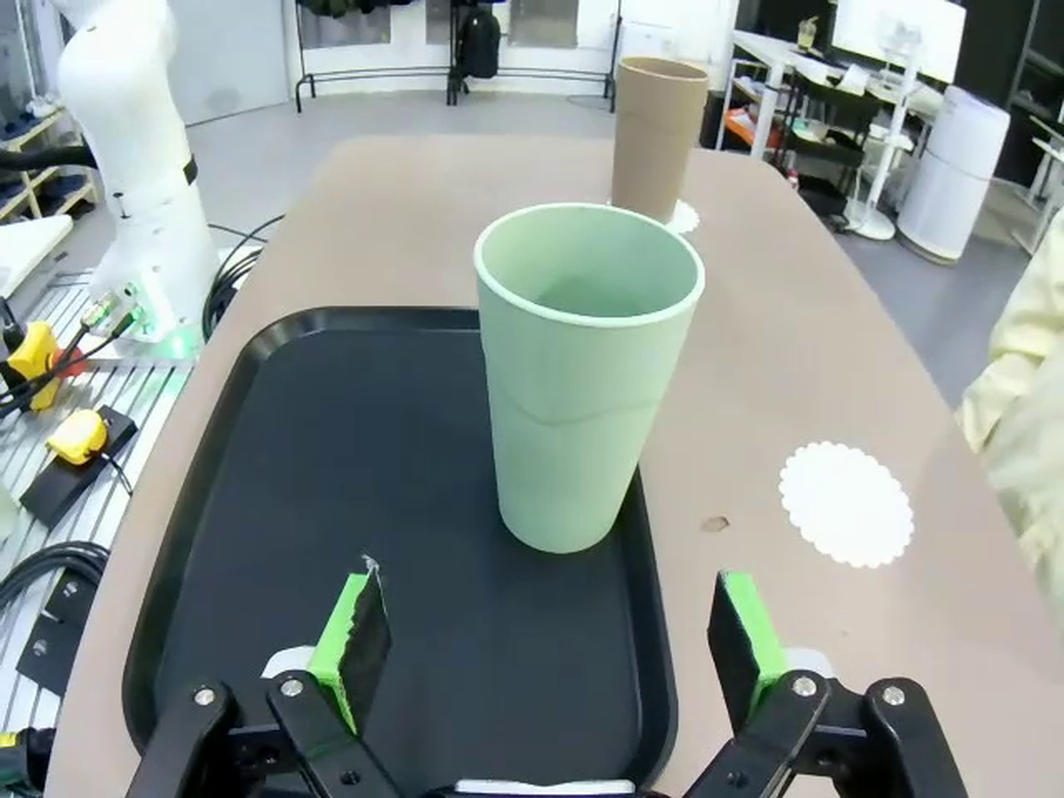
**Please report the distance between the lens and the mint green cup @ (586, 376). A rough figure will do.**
approx. 21 centimeters

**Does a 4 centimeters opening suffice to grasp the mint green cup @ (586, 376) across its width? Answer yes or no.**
no

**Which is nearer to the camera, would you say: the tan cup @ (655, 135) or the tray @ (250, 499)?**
the tray

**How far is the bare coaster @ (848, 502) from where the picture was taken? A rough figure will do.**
approx. 35 centimeters

